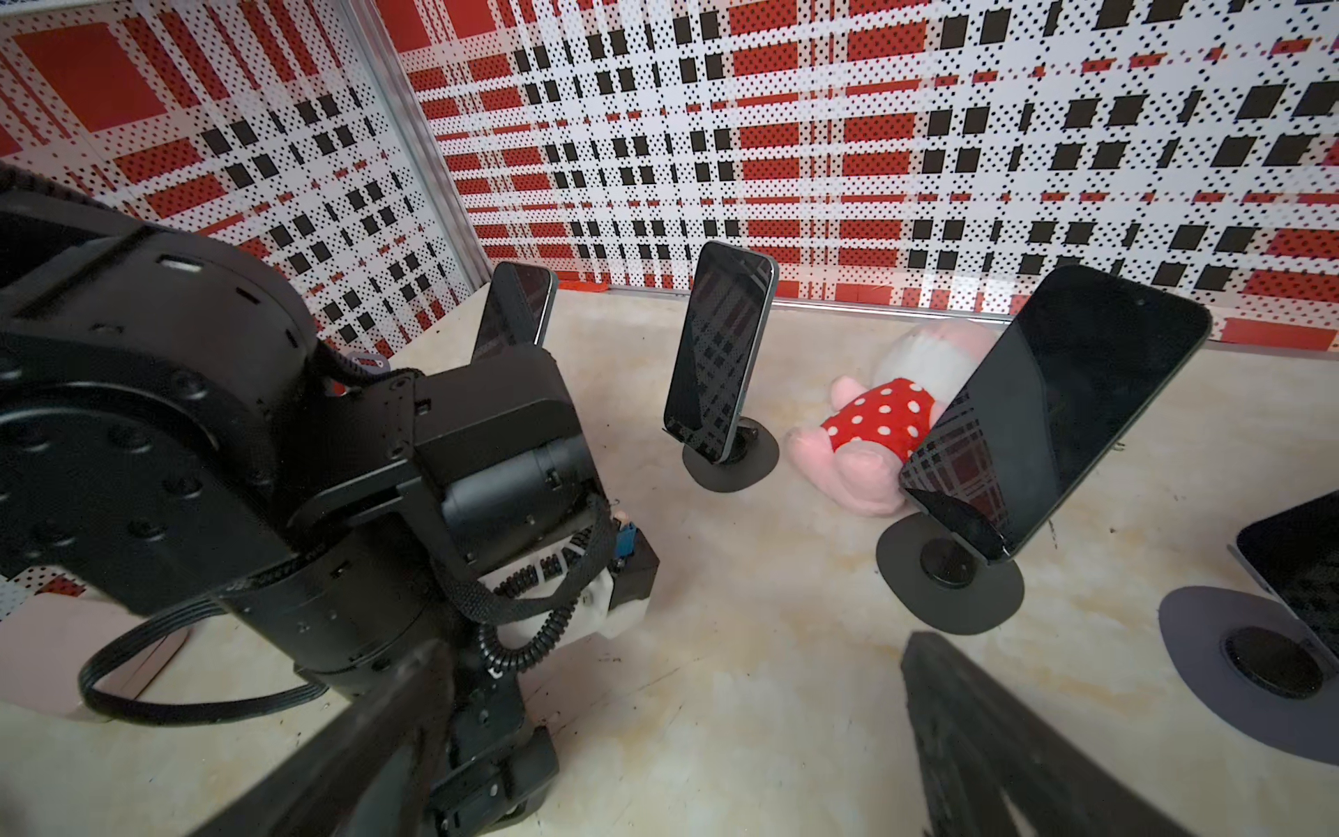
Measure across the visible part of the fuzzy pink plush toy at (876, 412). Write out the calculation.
Real size ≈ 14.9 cm
Edges: (829, 497), (925, 325)
Size in the image = √((925 - 829)² + (497 - 325)²) = 197 px
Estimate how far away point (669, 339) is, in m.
0.574
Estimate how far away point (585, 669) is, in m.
0.309
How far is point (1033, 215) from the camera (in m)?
0.468
